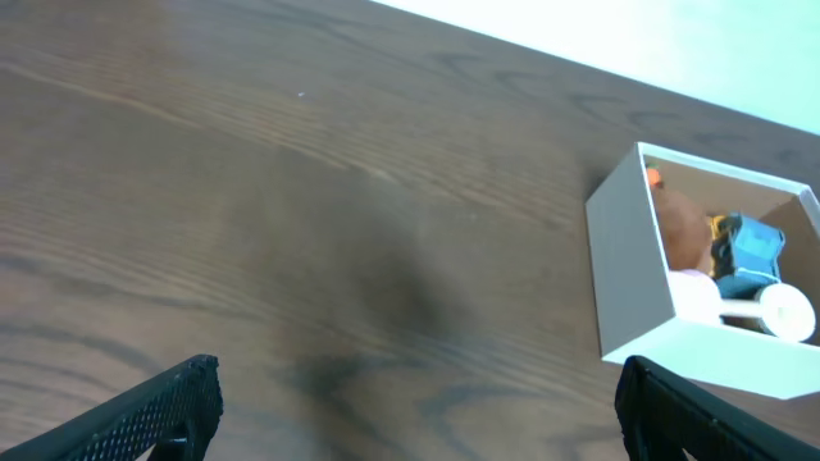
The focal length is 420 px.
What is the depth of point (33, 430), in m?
0.275
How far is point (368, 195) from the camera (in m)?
0.433
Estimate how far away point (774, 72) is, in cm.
60.3
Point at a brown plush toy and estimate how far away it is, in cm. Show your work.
Pixel: (679, 213)
Edges: (676, 192), (693, 267)
Size in the image = √((693 − 676)² + (267 − 192)²) = 77 px
Actual size ≈ 7.0 cm
Depth = focal length × actual size / size in the image = 420 × 7.0 / 77 = 38.2 cm
